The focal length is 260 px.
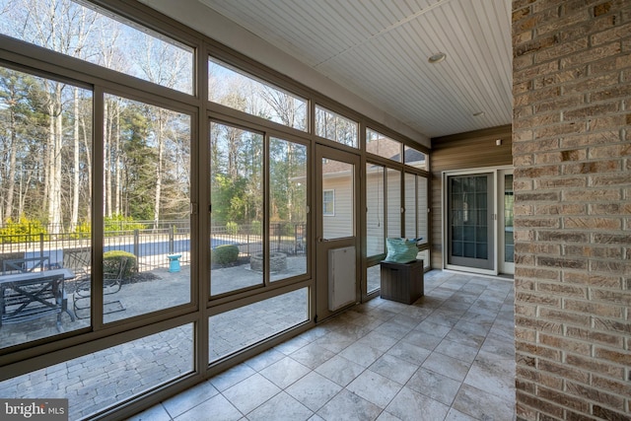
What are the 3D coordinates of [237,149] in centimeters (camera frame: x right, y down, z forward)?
(-75, -59, 254)

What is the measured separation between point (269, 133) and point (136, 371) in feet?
7.74

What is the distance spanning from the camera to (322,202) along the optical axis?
3391mm

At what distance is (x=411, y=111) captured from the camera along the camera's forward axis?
4574 millimetres

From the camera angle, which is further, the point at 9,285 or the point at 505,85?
the point at 505,85

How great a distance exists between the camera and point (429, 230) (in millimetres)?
6145

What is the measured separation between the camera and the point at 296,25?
7.93 feet

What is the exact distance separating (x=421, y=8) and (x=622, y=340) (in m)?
2.57

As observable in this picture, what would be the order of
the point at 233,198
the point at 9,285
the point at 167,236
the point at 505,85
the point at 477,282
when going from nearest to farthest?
the point at 9,285
the point at 167,236
the point at 233,198
the point at 505,85
the point at 477,282

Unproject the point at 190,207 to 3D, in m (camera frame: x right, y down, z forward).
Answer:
(-1.03, -0.02, 2.18)

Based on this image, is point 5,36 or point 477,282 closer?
point 5,36

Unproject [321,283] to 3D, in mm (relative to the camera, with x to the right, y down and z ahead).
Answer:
(81, 927, 3354)

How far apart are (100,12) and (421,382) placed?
11.9ft

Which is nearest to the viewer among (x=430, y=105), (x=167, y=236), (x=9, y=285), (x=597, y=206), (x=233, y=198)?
(x=597, y=206)

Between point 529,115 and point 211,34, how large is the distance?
2414 mm

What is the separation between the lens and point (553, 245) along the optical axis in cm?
138

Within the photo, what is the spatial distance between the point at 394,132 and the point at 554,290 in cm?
399

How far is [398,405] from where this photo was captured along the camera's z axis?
191 centimetres

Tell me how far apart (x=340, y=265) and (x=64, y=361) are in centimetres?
268

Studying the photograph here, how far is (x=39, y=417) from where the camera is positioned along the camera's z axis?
5.22 feet

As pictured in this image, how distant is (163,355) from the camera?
7.29ft

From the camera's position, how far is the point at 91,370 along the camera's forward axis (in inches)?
76.4
